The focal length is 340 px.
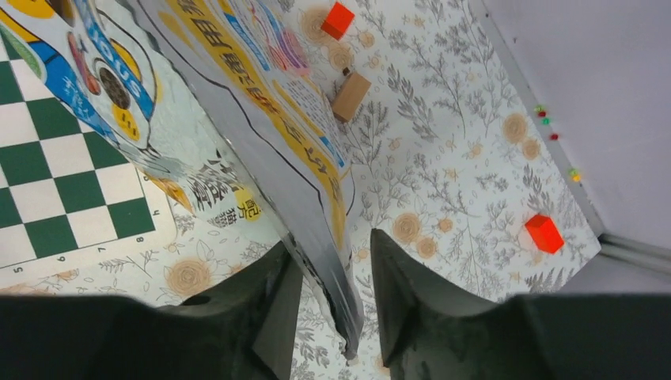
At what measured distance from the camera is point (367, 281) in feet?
1.42

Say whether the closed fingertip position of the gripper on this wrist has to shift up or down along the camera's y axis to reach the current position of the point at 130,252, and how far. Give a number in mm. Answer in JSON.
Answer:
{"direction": "down", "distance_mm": 43}

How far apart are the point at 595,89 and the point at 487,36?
0.465 ft

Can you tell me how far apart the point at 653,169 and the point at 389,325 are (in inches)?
19.01

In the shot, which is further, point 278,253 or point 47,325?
point 278,253

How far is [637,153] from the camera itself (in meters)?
0.41

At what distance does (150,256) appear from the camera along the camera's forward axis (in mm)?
365

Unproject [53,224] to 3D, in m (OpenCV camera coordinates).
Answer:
(-0.285, 0.031, 0.337)

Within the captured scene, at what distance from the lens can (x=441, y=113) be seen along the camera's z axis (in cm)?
43.1

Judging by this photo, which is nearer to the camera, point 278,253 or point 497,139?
point 278,253

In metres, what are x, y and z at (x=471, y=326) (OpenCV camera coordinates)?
(0.017, 0.017, 0.043)

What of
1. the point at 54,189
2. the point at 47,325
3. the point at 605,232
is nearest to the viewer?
the point at 47,325

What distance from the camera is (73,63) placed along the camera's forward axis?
196mm

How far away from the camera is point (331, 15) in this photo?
0.36 meters

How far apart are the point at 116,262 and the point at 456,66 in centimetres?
45.4

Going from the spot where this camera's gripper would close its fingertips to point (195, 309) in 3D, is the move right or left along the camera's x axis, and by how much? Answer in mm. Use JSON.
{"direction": "left", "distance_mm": 27}

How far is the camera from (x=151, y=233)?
0.36 metres

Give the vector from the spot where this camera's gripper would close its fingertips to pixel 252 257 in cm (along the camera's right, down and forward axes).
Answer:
(-9.8, 5.5, 24.5)

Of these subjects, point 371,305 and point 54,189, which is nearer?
point 54,189

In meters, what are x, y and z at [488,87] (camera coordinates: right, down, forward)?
(0.195, -0.139, 0.444)

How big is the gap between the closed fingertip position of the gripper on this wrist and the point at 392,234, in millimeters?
296

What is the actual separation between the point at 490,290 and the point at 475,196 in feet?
0.46

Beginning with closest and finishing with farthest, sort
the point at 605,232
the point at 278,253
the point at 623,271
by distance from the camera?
the point at 278,253 < the point at 623,271 < the point at 605,232

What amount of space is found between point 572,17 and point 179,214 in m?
0.47

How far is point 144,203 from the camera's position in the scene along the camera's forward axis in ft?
1.17

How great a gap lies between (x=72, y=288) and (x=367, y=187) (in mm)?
335

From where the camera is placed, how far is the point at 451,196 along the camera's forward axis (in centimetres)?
45.0
